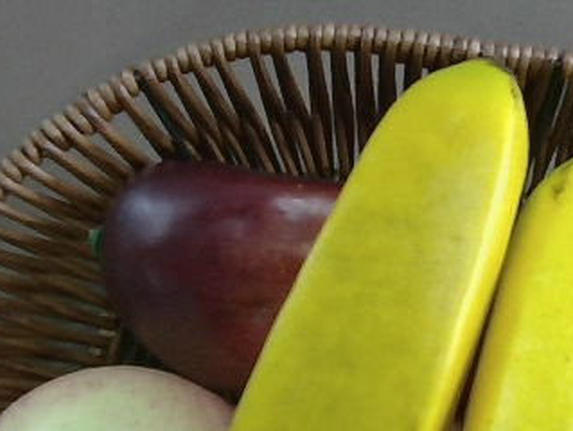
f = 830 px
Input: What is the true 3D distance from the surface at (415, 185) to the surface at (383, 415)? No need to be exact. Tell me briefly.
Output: Just about 0.04 m.
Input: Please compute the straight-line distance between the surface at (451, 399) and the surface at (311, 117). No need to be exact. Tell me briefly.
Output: Around 0.11 m.
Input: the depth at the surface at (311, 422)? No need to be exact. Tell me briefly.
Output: Maybe 0.15 m.
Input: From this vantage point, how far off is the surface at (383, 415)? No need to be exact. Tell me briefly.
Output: It's about 0.15 m away.
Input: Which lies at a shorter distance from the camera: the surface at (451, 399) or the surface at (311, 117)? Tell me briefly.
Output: That's the surface at (451, 399).
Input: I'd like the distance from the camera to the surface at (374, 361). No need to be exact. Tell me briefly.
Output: 0.15 m, roughly.
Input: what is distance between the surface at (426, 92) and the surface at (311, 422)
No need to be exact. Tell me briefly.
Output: 0.07 m
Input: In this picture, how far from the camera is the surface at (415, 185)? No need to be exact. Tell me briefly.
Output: 0.16 m, roughly.
